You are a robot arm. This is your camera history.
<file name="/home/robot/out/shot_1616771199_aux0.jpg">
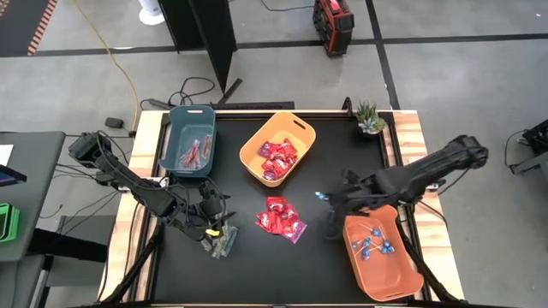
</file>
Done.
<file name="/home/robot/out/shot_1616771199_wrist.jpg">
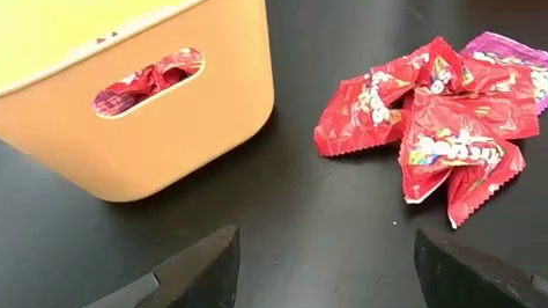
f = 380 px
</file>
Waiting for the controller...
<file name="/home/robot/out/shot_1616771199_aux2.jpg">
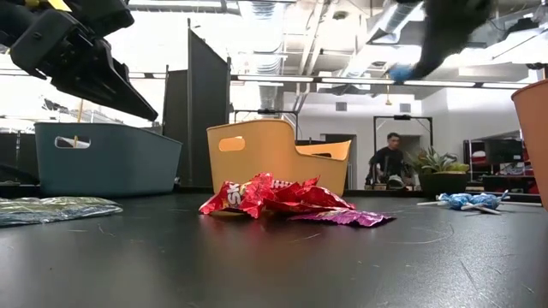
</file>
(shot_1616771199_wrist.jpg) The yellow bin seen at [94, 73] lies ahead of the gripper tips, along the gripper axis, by 8 centimetres.
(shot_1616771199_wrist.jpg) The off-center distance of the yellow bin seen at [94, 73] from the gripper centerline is 10 centimetres to the left.
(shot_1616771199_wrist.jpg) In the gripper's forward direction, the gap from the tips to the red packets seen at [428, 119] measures 12 centimetres.
